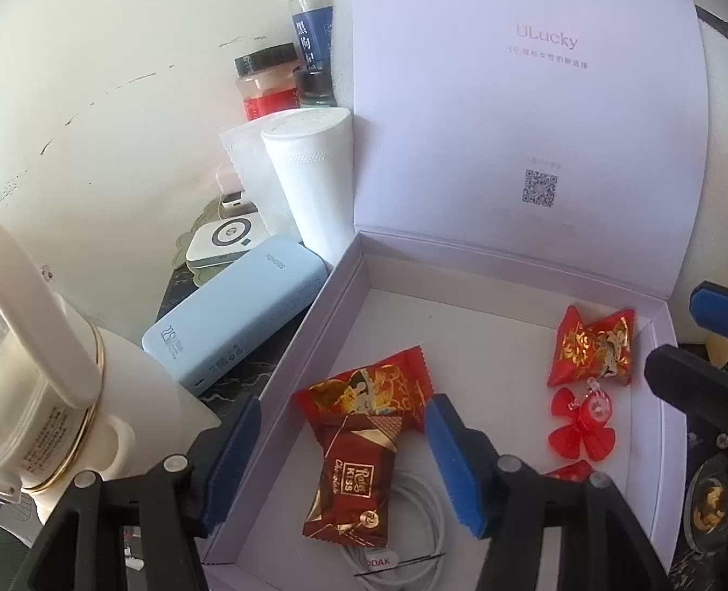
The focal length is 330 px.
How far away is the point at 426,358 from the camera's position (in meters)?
0.21

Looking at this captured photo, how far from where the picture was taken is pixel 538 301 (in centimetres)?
19.7

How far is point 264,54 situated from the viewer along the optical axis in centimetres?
22.6

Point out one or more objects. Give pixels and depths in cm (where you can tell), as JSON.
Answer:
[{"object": "small red plastic propeller", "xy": [583, 428], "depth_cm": 14.8}, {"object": "brown foil chocolate packet", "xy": [351, 479], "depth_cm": 13.9}, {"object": "pale lilac cardboard gift box", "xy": [659, 425]}, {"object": "coiled white charging cable", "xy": [420, 570]}, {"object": "light-blue rectangular power bank", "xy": [236, 313], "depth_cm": 22.0}, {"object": "red-and-gold foil sweet wrapper", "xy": [370, 387], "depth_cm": 17.3}]

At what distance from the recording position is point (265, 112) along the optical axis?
25.7 centimetres

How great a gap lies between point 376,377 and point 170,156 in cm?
36.0

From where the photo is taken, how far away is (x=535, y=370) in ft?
0.63

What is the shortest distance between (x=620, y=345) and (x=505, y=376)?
8.3 centimetres

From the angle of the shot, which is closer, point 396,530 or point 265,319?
point 396,530

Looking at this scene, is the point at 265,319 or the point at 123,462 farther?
the point at 265,319

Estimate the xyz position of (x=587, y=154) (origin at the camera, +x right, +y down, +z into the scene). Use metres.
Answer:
(0.121, -0.077, 0.136)

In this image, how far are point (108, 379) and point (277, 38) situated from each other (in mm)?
336

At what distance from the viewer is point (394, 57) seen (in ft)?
0.50

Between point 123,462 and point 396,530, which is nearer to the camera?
point 123,462

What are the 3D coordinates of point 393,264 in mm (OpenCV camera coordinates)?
(20, -21, 224)

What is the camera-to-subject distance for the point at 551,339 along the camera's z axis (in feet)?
0.67

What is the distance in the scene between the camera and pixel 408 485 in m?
0.15

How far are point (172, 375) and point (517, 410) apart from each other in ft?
0.73
